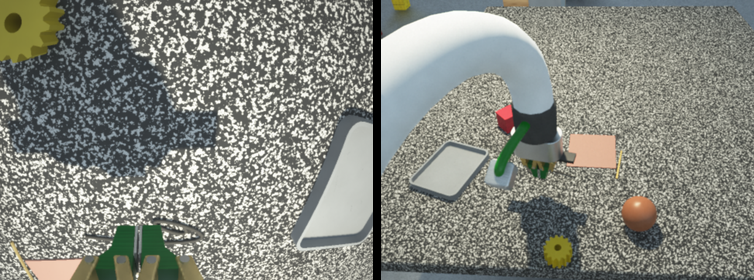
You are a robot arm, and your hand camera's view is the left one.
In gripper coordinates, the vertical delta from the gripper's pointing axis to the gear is 11.2 cm up.
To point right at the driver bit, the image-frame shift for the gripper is down.
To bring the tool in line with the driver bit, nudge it left.
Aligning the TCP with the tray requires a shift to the right.
